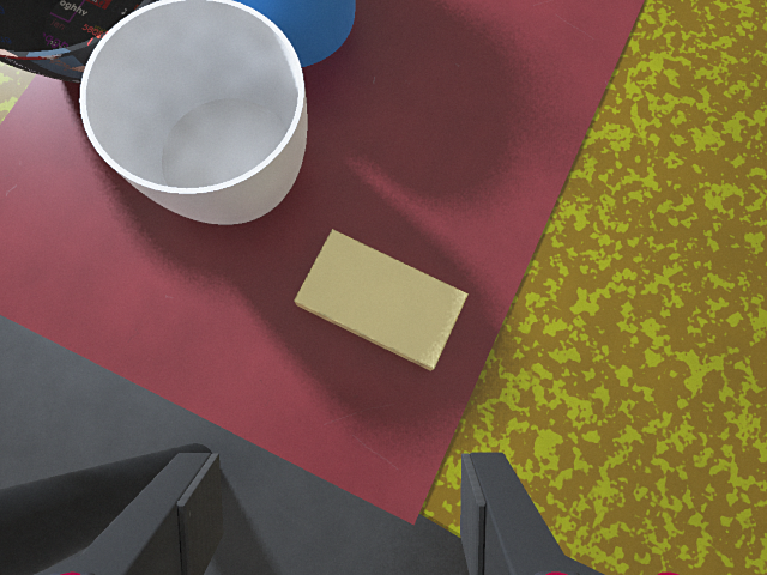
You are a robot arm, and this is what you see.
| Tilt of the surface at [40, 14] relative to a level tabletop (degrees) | 60 |
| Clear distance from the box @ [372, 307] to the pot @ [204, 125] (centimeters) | 3.5 |
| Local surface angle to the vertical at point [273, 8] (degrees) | 0 |
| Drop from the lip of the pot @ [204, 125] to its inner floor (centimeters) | 7.7 |
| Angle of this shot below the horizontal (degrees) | 78 |
